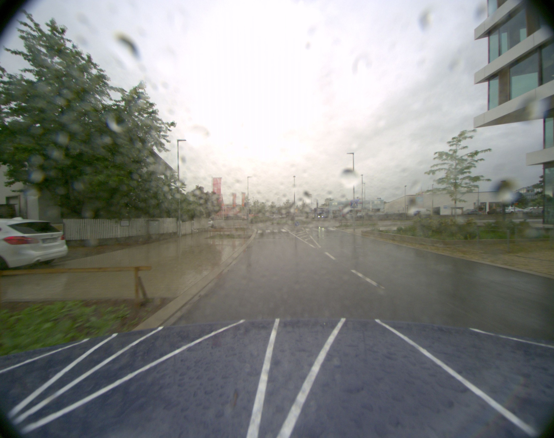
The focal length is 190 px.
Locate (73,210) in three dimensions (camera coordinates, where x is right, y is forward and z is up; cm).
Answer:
(-1166, 1110, 57)

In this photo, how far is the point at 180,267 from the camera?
22.1 feet

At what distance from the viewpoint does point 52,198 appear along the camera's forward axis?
35.7 feet

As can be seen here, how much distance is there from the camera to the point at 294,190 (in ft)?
97.8

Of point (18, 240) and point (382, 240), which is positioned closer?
point (18, 240)

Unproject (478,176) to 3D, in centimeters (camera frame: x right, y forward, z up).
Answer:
(1195, 1162, 263)

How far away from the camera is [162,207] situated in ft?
55.7

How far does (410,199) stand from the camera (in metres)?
61.2

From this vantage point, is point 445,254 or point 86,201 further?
point 86,201

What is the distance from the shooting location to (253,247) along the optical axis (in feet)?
38.6

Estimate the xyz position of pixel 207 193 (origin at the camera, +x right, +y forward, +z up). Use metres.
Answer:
(-8.76, 24.16, 3.49)

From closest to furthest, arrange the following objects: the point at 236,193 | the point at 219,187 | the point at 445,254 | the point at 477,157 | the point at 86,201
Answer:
the point at 445,254 → the point at 477,157 → the point at 86,201 → the point at 219,187 → the point at 236,193

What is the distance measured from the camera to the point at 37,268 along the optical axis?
5.67m

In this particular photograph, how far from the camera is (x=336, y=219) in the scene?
177 feet

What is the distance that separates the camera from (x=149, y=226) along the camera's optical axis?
1336cm

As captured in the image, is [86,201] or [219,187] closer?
[86,201]

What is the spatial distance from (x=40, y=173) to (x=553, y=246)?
24.9m

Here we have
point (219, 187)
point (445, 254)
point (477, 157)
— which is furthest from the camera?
point (219, 187)

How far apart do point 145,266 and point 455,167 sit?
1628 cm

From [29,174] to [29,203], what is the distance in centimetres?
235

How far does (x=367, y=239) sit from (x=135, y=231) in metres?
15.7

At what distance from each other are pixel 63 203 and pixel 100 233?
156 inches

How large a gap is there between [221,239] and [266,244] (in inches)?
183
